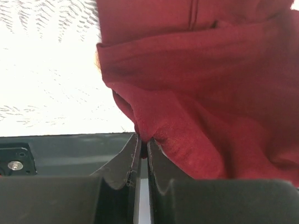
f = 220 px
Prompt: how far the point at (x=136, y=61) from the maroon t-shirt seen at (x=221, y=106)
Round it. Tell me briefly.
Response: roughly 10 centimeters

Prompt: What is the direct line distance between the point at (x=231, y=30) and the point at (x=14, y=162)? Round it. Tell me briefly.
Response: Just about 33 centimeters.

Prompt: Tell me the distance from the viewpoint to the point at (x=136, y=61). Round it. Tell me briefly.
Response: Looks like 22 centimeters.

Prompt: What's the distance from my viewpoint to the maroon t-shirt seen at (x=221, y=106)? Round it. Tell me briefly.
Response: I'd say 23 centimeters.

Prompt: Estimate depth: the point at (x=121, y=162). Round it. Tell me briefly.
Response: It's roughly 9 centimeters from the lens.

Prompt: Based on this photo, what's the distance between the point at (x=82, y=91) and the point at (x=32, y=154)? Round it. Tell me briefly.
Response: The distance is about 13 centimeters.

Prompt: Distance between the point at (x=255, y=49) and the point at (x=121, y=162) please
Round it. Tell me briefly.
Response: The distance is about 21 centimeters.

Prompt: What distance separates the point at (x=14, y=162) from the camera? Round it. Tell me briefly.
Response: Its depth is about 31 centimeters.

